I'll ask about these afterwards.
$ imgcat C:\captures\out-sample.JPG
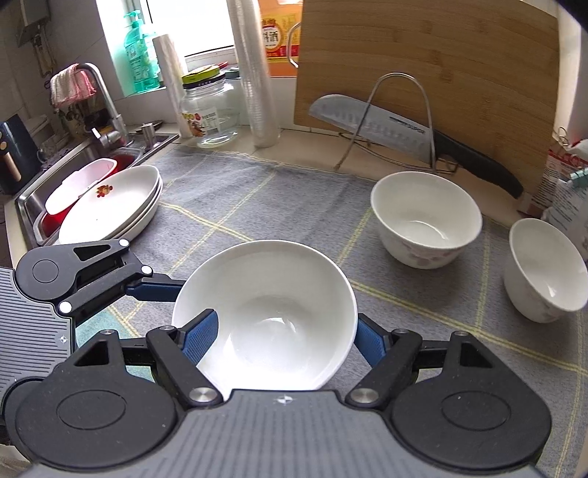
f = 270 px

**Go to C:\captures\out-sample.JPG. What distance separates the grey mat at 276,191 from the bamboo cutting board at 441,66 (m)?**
0.27m

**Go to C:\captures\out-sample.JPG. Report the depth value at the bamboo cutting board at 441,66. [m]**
0.23m

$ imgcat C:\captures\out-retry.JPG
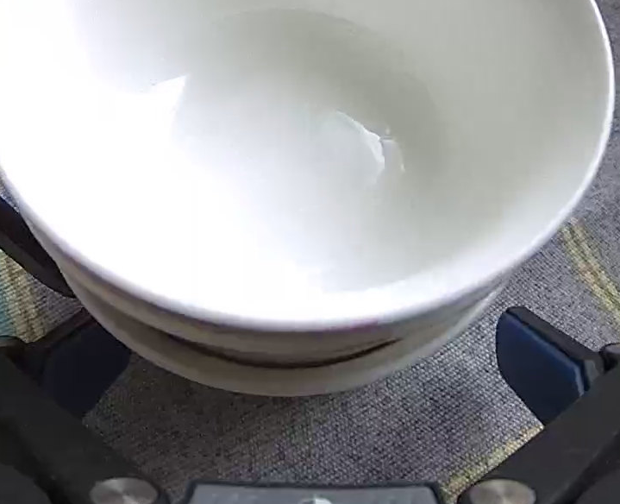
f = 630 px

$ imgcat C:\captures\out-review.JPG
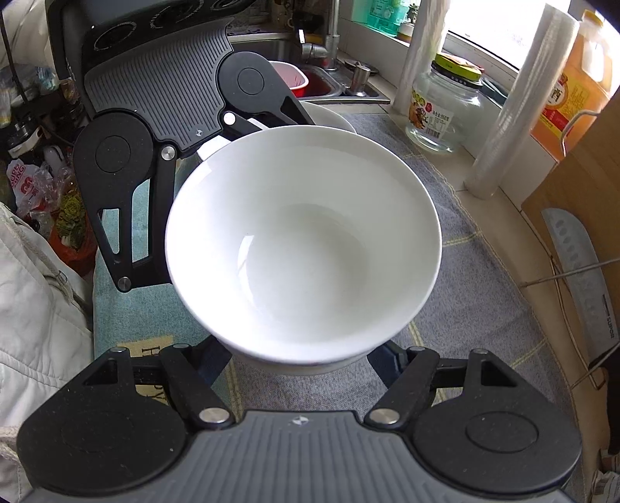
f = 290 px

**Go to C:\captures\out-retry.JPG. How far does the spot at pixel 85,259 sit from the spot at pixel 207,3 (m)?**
0.07m

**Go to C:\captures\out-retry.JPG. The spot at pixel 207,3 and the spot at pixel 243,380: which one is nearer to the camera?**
The spot at pixel 243,380

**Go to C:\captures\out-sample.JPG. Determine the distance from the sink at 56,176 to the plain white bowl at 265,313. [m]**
1.07m

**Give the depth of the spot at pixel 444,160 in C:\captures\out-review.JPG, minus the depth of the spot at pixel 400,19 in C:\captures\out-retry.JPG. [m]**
0.25m

